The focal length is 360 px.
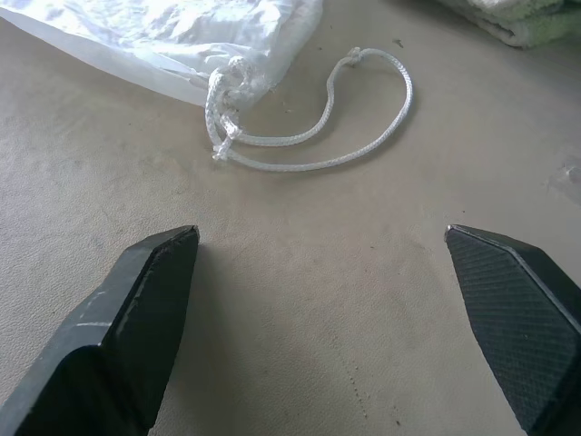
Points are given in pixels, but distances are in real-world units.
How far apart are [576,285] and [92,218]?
0.116 meters

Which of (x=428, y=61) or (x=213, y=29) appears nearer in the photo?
(x=213, y=29)

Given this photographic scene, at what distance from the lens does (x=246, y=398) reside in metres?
0.084

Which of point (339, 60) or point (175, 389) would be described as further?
point (339, 60)

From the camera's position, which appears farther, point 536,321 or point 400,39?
point 400,39

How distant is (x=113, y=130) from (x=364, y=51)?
4.65 inches

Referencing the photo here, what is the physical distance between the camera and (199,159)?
11.9 centimetres

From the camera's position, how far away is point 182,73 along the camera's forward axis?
0.112m

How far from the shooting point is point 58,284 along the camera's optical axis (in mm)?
89

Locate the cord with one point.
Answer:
(318, 128)

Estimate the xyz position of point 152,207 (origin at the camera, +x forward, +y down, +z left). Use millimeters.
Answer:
(107, -3, 41)

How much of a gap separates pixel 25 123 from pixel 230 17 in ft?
0.250

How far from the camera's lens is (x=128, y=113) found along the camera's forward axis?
12.3 cm

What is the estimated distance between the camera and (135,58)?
0.376 feet

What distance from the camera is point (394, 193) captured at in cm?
12.9

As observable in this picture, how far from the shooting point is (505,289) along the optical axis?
0.074 meters

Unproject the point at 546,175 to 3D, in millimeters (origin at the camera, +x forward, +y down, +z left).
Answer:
(150, -18, -109)

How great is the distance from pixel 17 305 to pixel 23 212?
0.028 m
